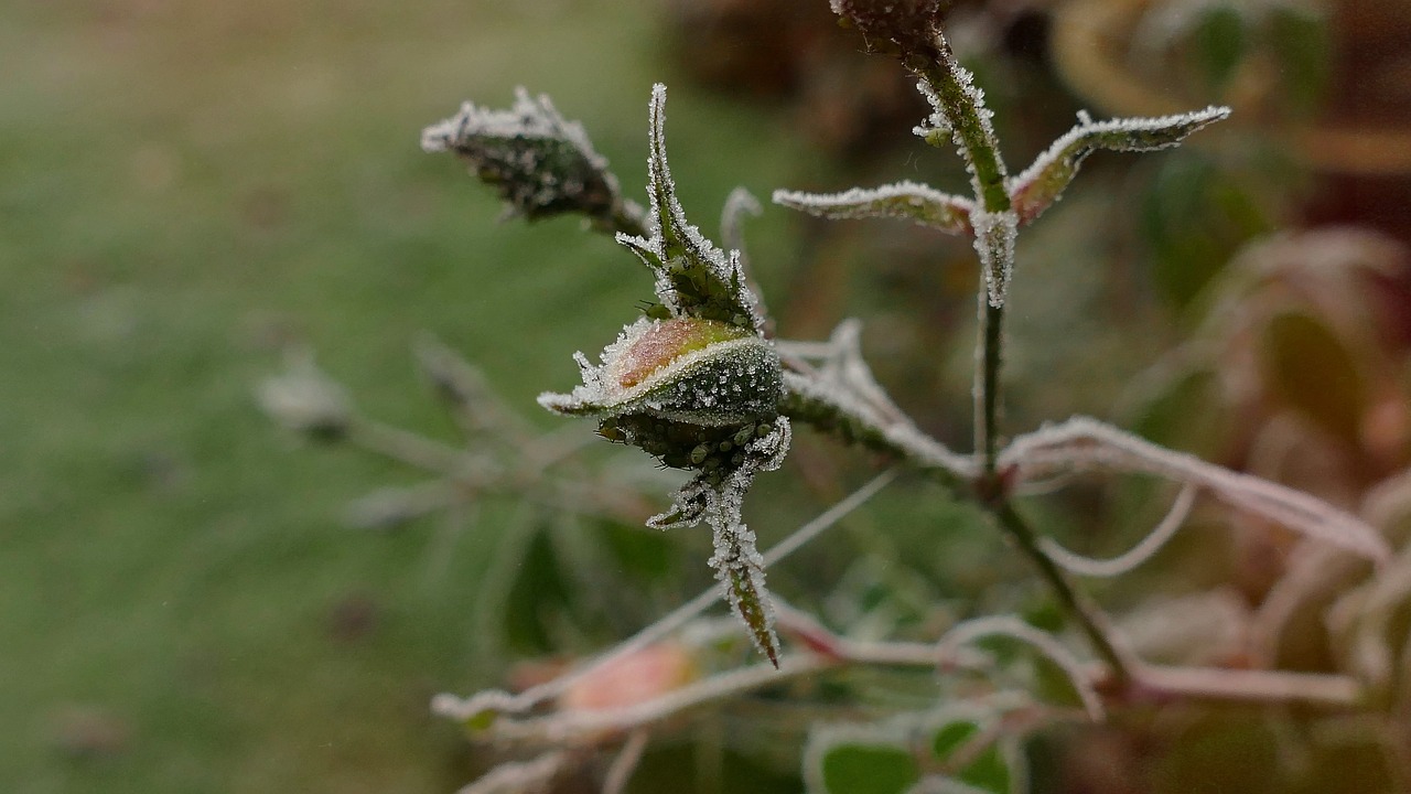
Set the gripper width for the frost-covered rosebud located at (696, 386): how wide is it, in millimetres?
19 millimetres
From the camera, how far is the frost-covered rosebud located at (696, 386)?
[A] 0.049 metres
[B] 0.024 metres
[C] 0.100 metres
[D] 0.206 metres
C
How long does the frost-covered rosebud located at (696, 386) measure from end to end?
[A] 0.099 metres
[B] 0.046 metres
B
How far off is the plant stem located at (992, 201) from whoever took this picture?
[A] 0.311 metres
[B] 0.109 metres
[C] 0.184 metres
B
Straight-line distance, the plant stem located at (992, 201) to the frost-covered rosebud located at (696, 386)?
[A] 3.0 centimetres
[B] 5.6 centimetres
A
